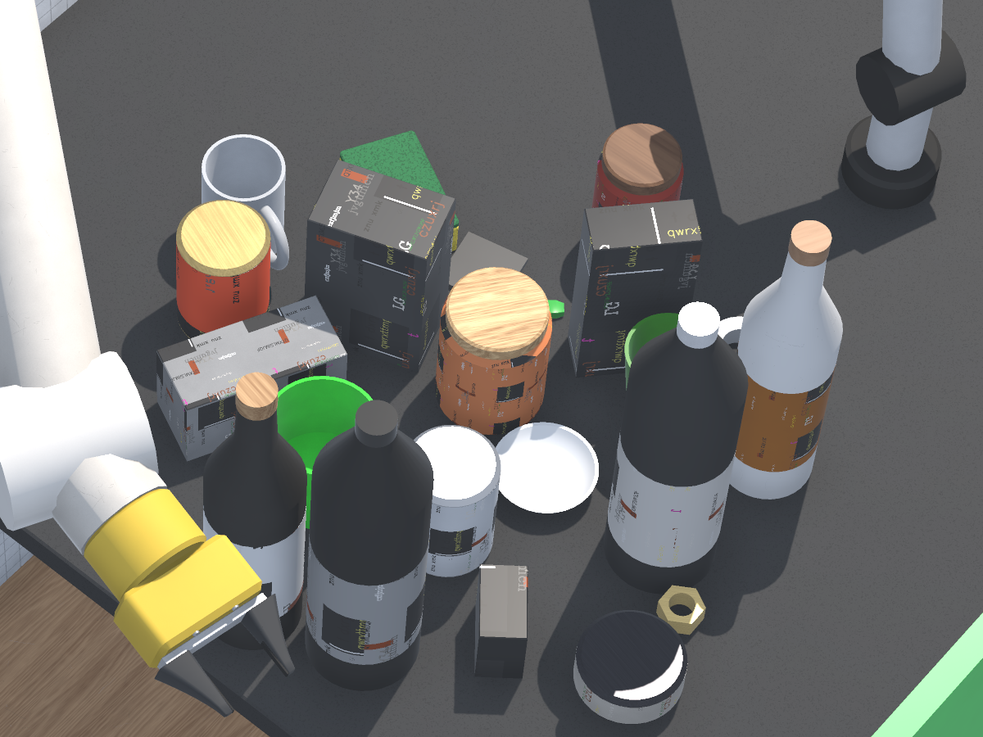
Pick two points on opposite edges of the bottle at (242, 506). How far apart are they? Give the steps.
Actual size ≈ 7.5 cm
Endpoints: (203, 506), (305, 506)
Size in the image = 305 − 203 = 102 px
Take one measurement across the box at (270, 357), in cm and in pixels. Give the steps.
Actual size ≈ 15.0 cm
Endpoints: (162, 412), (332, 327)
Size in the image = √((332 − 162)² + (412 − 327)²) = 190 px
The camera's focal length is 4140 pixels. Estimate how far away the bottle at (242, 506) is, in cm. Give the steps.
Depth = focal length × actual size ÷ size in the image = 4140 × 7.5 ÷ 102 = 304.4 cm
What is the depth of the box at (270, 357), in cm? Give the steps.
Depth = focal length × actual size ÷ size in the image = 4140 × 15.0 ÷ 190 = 326.8 cm
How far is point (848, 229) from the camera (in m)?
3.413
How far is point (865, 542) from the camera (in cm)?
324.3
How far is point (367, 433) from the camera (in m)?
2.902
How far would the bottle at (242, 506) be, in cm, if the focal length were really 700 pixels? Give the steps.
Depth = focal length × actual size ÷ size in the image = 700 × 7.5 ÷ 102 = 51.5 cm
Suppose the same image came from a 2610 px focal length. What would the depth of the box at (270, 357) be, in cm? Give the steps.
Depth = focal length × actual size ÷ size in the image = 2610 × 15.0 ÷ 190 = 206.1 cm
